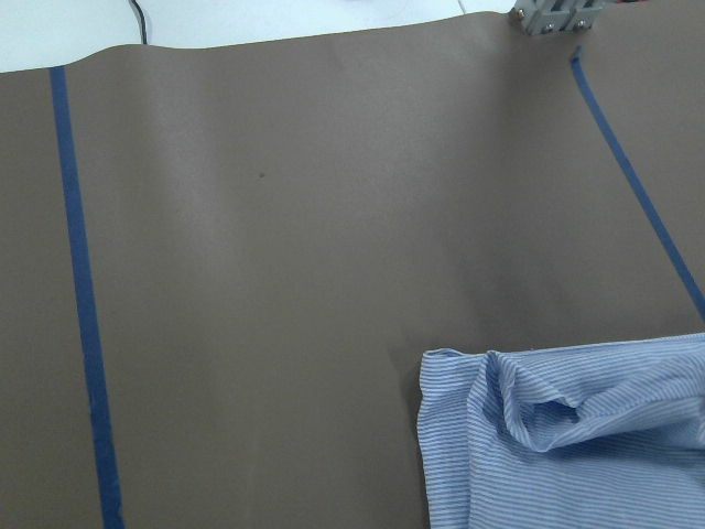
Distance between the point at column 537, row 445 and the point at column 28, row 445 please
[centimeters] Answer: ~27.8 cm
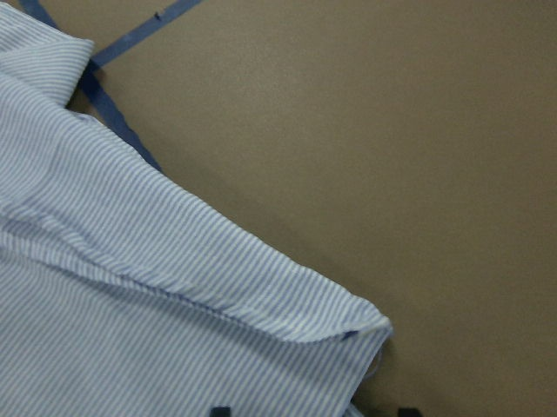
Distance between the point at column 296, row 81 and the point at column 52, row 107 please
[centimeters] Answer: ~11.5 cm
